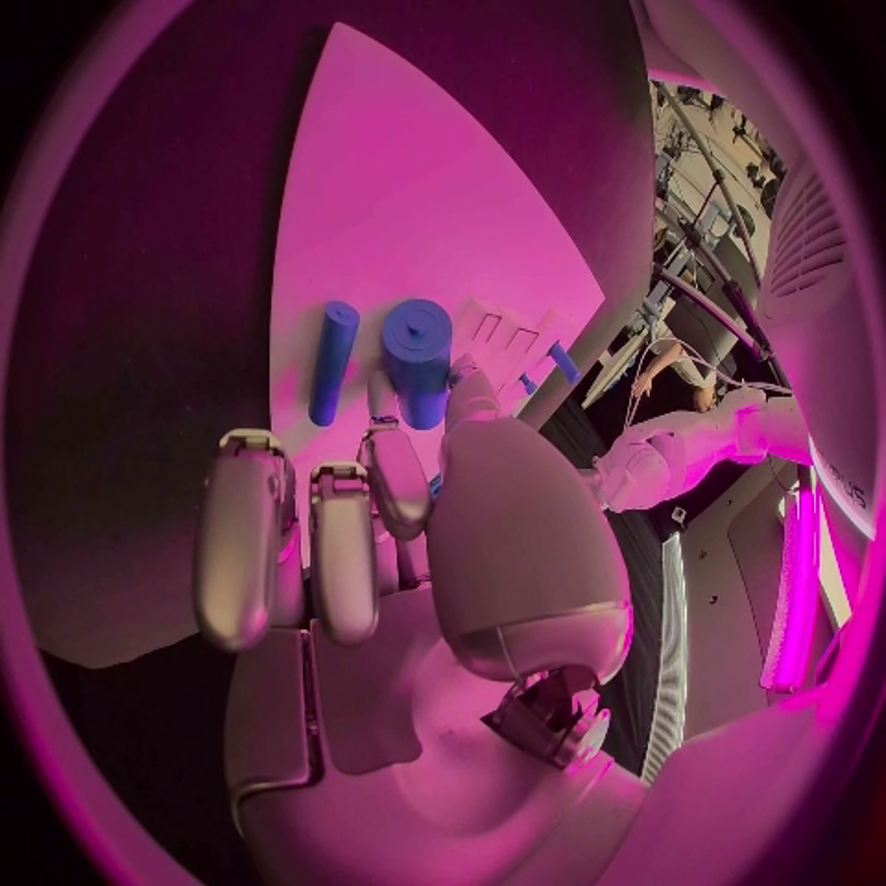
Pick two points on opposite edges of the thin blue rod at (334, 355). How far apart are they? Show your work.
True span ≈ 4.8 cm
Endpoints: (323, 424), (344, 302)
Span in pixels = sqrt((344 - 323)^2 + (424 - 302)^2) = 124 px
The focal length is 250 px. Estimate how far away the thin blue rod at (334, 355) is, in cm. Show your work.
Distance = focal length * true span / span in pixels = 250 * 4.8 / 124 = 9.7 cm
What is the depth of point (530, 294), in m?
0.179
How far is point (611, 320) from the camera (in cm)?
41.3
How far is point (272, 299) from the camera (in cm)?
7.5
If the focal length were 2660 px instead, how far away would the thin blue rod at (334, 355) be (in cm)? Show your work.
Distance = focal length * true span / span in pixels = 2660 * 4.8 / 124 = 103.0 cm
